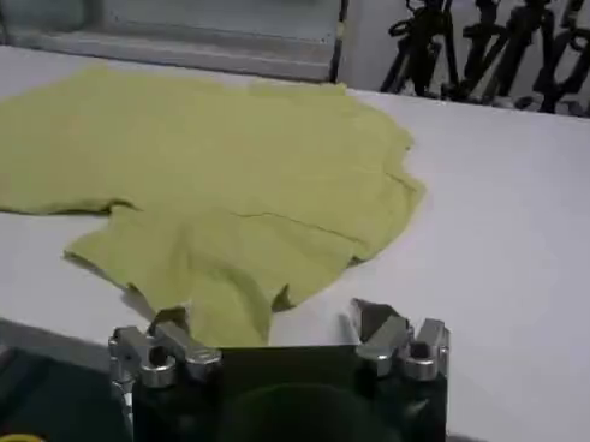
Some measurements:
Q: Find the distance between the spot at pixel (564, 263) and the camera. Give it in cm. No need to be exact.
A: 31 centimetres
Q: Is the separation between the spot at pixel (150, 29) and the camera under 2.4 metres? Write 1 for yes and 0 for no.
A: 1
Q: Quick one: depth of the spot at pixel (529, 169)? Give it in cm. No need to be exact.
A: 46 centimetres
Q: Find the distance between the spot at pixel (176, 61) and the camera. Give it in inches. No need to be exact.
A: 46 inches
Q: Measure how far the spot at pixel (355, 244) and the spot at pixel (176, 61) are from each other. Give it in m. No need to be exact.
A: 1.07 metres
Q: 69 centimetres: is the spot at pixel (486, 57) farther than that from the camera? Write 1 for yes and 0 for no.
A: 1
